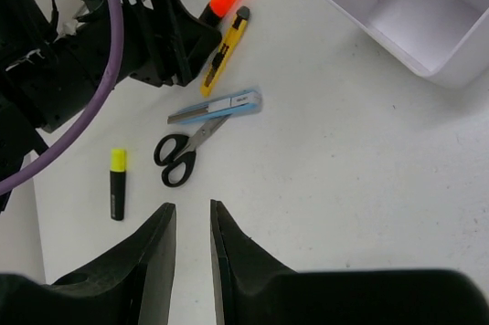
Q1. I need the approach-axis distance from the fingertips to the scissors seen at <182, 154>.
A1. Estimated 7.9 inches.

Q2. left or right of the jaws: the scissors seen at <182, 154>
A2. Should be left.

